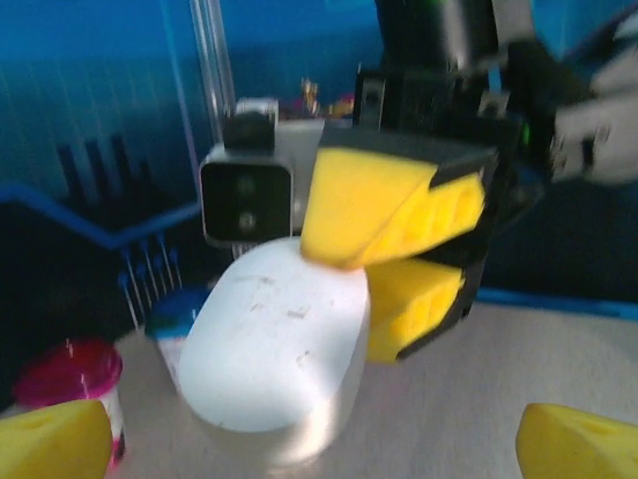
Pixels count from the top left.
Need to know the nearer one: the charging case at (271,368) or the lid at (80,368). The charging case
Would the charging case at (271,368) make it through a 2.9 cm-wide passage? No
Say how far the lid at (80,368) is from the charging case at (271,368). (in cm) 38.8 cm
